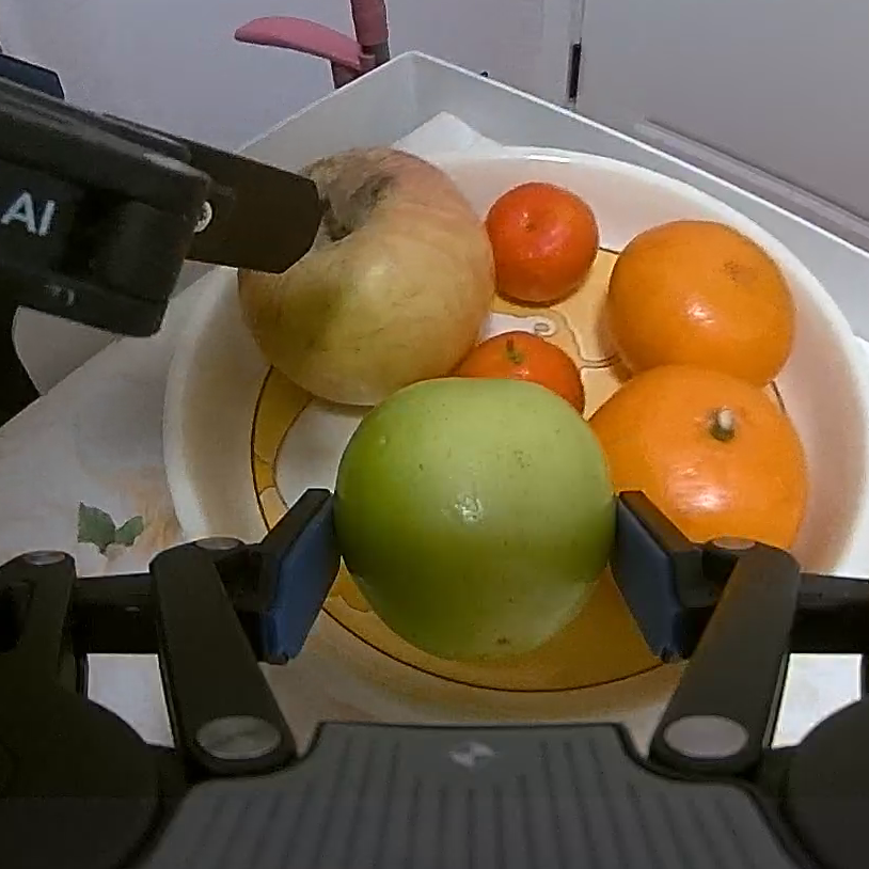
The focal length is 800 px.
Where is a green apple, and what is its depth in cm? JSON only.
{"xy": [475, 514], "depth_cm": 11.6}
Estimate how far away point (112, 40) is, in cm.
67.4
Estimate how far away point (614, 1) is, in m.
1.204
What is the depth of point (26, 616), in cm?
7.2
